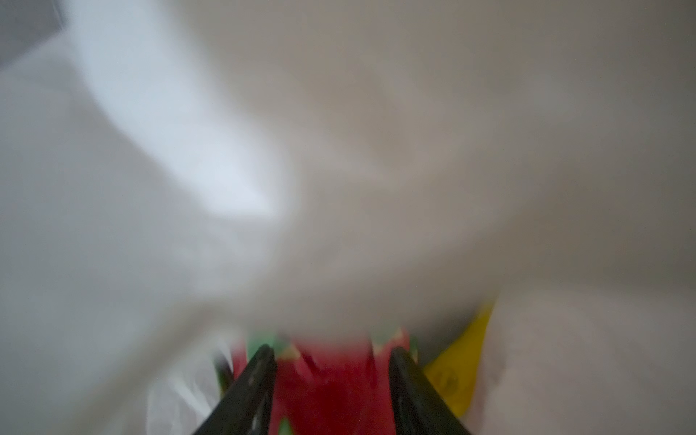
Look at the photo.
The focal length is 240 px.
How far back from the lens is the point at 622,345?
about 0.14 m
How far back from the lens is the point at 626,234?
about 0.15 m
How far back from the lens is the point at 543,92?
about 0.18 m
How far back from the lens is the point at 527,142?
about 0.18 m
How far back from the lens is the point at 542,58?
about 0.19 m
